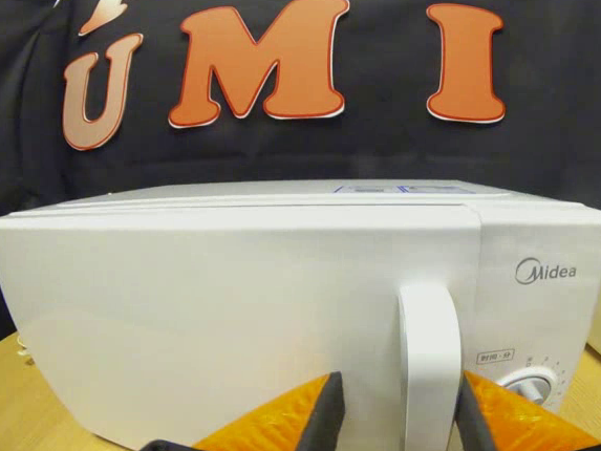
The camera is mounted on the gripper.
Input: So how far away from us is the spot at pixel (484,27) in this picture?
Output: Somewhere near 51.2 cm.
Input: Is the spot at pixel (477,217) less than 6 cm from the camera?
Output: no
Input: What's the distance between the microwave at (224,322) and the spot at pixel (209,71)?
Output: It comes to 66.6 cm.
